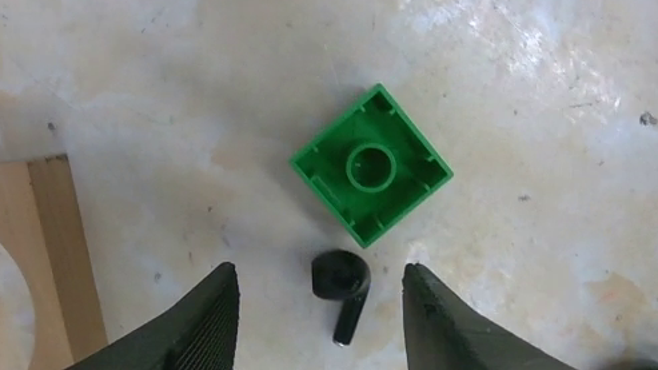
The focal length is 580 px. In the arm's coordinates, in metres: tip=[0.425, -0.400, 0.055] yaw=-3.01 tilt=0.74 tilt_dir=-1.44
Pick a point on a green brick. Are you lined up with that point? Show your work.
Green brick: pixel (369, 164)
Spot straight below the gripper: (322, 257)
Offset right in the picture ≈ 0.013 m
Offset up in the picture ≈ 0.029 m
Picture right, in the arm's axes = (cos(yaw), sin(yaw)) = (cos(-3.01), sin(-3.01)) = (-0.991, -0.131)
Picture up, in the arm's axes = (-sin(yaw), cos(yaw)) = (0.131, -0.991)
Move = offset right · picture right + offset up · picture up = 0.013 · (-0.991, -0.131) + 0.029 · (0.131, -0.991) = (-0.009, -0.030) m
Goal = tip + move = (0.425, -0.400) + (-0.009, -0.030) = (0.416, -0.430) m
Length of the move = √((-0.009)² + (-0.030)²) = 0.031 m
Lined up (within 0.02 m)? 0.031 ≥ 0.02, so no
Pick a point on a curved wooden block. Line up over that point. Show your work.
Curved wooden block: pixel (15, 197)
Spot straight below the gripper: (322, 257)
Offset right in the picture ≈ -0.081 m
Offset up in the picture ≈ 0.021 m
Picture right, in the arm's axes = (cos(yaw), sin(yaw)) = (cos(-3.01), sin(-3.01)) = (-0.991, -0.131)
Picture up, in the arm's axes = (-sin(yaw), cos(yaw)) = (0.131, -0.991)
Move = offset right · picture right + offset up · picture up = -0.081 · (-0.991, -0.131) + 0.021 · (0.131, -0.991) = (0.083, -0.010) m
Goal = tip + move = (0.425, -0.400) + (0.083, -0.010) = (0.508, -0.410) m
Length of the move = √(0.083² + (-0.010)²) = 0.084 m
Lined up already (within 0.02 m)? 0.084 ≥ 0.02, so no
